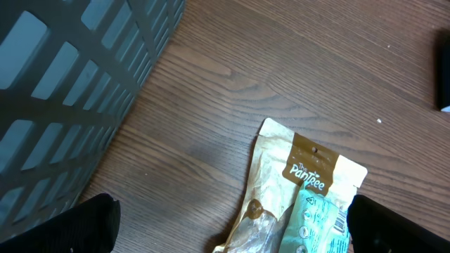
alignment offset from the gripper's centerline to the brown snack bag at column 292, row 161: Right: 0.082 m, down: 0.090 m
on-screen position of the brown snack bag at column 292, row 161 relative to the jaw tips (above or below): Above
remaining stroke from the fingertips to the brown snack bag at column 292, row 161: 0.163 m
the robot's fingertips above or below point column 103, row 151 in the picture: Below
